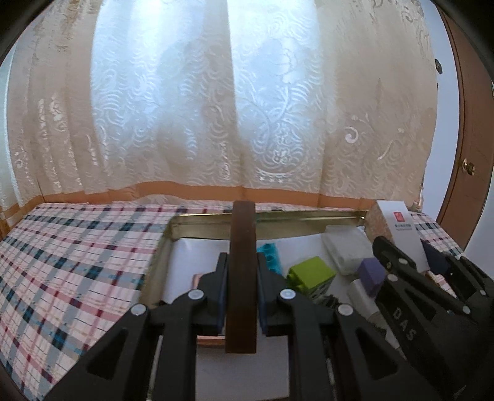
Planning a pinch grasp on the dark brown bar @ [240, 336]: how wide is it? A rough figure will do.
16 mm

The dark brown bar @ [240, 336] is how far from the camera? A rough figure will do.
82 mm

